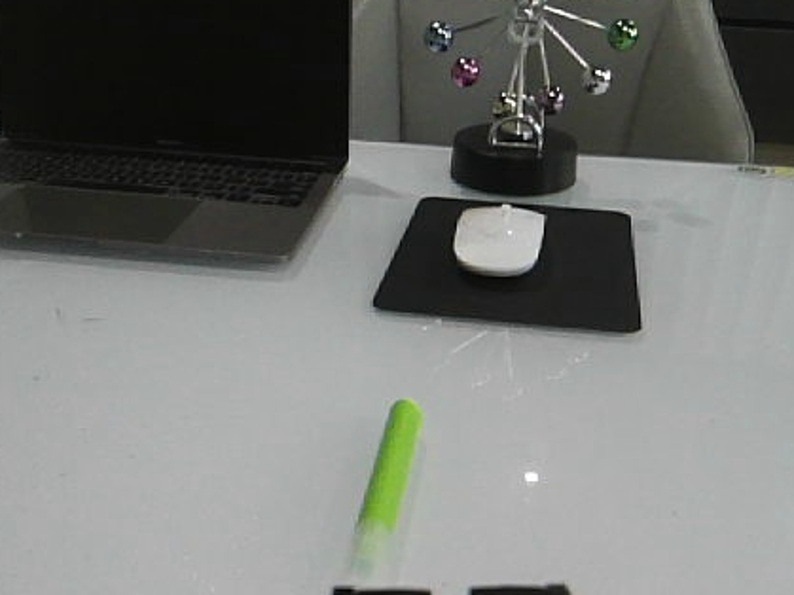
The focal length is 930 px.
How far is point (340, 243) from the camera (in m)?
0.658
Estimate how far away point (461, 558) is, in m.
0.380
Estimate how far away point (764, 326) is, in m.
0.572
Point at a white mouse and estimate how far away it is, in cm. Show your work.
Position in the image: (499, 239)
Edge pixels: (453, 240), (541, 240)
Span in the image = 541 - 453 = 88 px
Real span: about 5.7 cm
Depth = focal length * real span / span in the image = 930 * 5.7 / 88 = 60.2 cm
